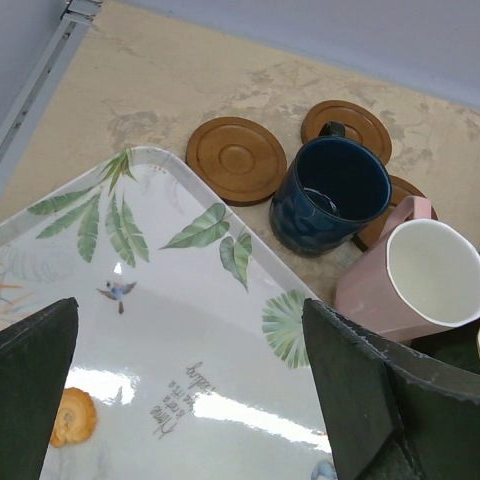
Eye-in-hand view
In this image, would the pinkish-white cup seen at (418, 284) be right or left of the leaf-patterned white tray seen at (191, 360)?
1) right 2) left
1) right
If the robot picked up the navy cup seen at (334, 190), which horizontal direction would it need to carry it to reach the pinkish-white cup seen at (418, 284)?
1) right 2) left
1) right
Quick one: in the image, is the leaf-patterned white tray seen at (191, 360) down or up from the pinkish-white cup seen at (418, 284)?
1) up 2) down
2) down
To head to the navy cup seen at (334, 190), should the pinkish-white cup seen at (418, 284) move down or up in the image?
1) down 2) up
2) up
